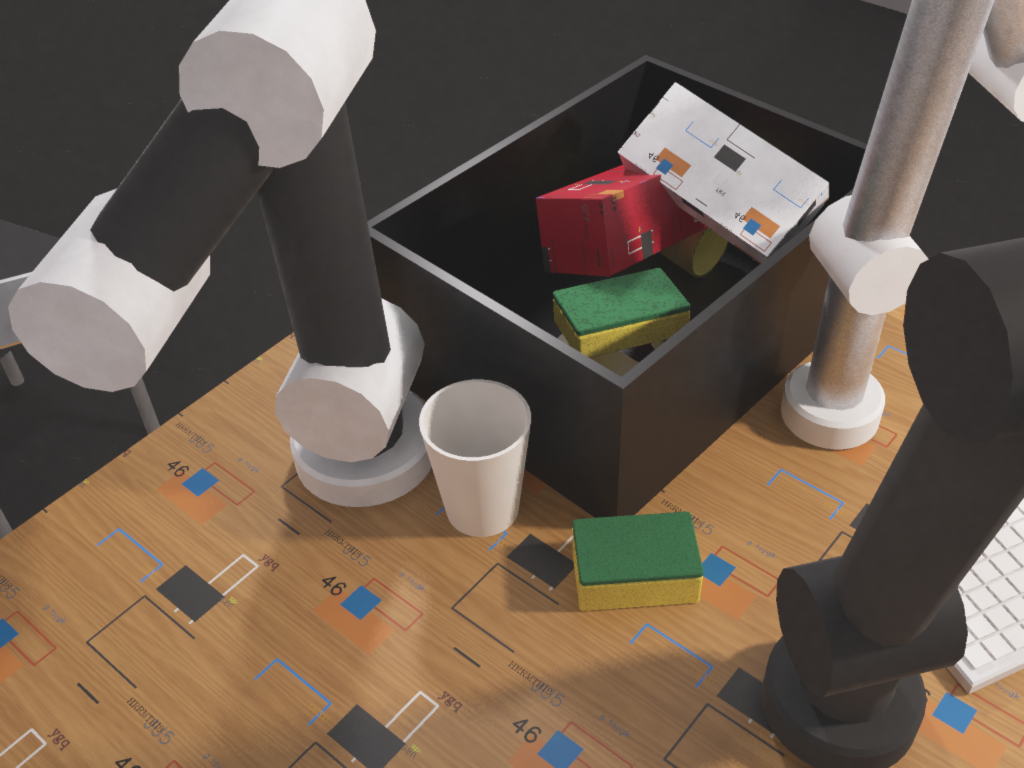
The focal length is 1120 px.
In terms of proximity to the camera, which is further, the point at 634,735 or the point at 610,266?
the point at 610,266

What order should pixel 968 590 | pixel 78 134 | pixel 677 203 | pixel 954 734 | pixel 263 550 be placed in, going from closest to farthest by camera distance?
pixel 954 734, pixel 968 590, pixel 263 550, pixel 677 203, pixel 78 134

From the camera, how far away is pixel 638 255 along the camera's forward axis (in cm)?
100.3

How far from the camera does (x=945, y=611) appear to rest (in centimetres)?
70.3

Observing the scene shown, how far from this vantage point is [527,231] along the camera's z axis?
3.788 feet

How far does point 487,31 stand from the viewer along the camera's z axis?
3530 millimetres

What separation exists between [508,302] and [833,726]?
54.8 cm

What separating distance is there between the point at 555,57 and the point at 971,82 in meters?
1.207

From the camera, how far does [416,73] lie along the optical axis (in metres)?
3.357

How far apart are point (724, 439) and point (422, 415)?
0.291 metres

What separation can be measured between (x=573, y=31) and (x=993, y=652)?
298.6cm

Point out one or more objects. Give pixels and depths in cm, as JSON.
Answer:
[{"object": "cup", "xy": [477, 432], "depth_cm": 95.0}]

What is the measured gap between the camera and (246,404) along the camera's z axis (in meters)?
1.066

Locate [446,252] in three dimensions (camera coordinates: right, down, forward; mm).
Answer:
(-63, -126, 1072)

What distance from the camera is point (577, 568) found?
0.879m

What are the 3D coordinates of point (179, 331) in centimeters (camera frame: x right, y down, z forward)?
(-75.8, -12.0, 255.4)

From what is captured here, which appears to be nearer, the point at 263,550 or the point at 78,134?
the point at 263,550

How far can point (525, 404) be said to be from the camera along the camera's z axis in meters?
0.897
